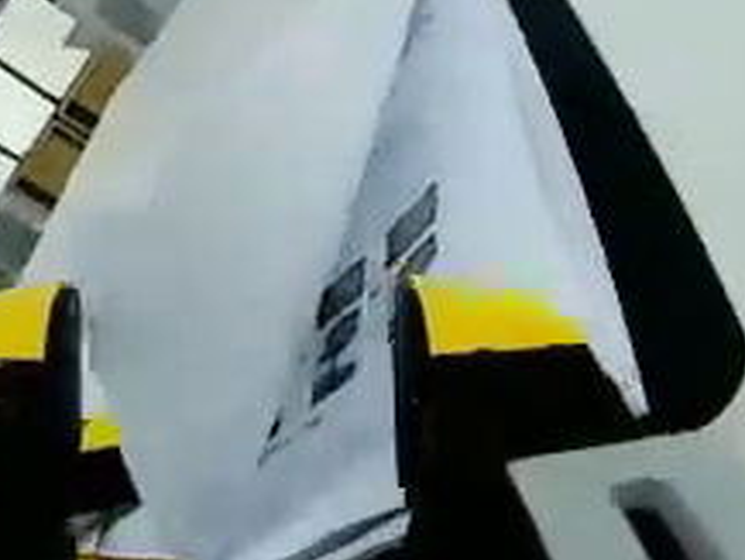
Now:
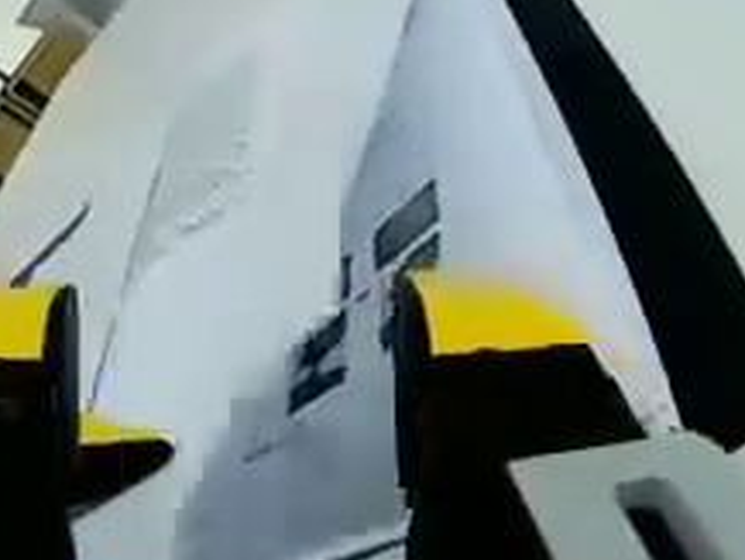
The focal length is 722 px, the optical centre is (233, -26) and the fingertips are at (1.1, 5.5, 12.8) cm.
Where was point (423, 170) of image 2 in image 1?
[428, 171]
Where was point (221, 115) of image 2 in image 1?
[253, 126]
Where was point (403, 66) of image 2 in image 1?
[414, 70]
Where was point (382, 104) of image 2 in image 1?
[392, 107]
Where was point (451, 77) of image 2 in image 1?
[456, 79]
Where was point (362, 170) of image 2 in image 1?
[371, 170]
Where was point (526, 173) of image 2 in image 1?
[521, 174]
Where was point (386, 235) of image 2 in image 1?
[396, 235]
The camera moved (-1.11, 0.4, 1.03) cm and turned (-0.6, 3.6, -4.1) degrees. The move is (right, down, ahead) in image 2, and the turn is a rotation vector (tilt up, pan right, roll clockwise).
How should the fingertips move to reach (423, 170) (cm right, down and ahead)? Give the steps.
Same point in image 1: (428, 171)
Lens distortion: small
Without the rotation = (428, 171) rotated by (0.6, -3.6, 4.1) degrees = (366, 172)
Shift in x = 366 - 423 = -57 px
Pixels from centre = 366 - 233 = 133 px
Depth = (focal length * move right - pixels from centre * move ahead) / shift = (722 * (-1.11) - 133 * 1.03) / (-57) = (-801.42 - 136.99) / (-57) = -938.41 / (-57) = 16.5 cm
Right of the camera: about 4.6 cm
Down from the camera: about 4.7 cm
From the fingertips = (right, down, depth) - fingertips = (4.6, 4.7, 16.5) - (1.1, 5.5, 12.8) = (3.5, -0.8, 3.7) cm
If I closed now, would that point be between the fingertips? no
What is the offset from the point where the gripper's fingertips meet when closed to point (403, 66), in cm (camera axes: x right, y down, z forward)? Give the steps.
Same point in image 1: (414, 70)
Lens distortion: small
Without the rotation = (414, 70) rotated by (0.6, -3.6, 4.1) degrees = (359, 72)
Shift in x = 359 - 403 = -44 px
Pixels from centre = 359 - 233 = 126 px
Depth = (focal length * move right - pixels from centre * move ahead) / shift = (722 * (-1.11) - 126 * 1.03) / (-44) = (-801.42 - 129.78) / (-44) = -931.2 / (-44) = 21.2 cm
Right of the camera = (x - centre x) * depth / focal length = (403 - 233) * 21.2 / 722 = 5.0 cm
Down from the camera = (y - centre y) * depth / focal length = (66 - (-26)) * 21.2 / 722 = 2.7 cm
From the fingertips = (right, down, depth) - fingertips = (5.0, 2.7, 21.2) - (1.1, 5.5, 12.8) = (3.9, -2.8, 8.4) cm
If I closed now, would that point be between the fingertips? no
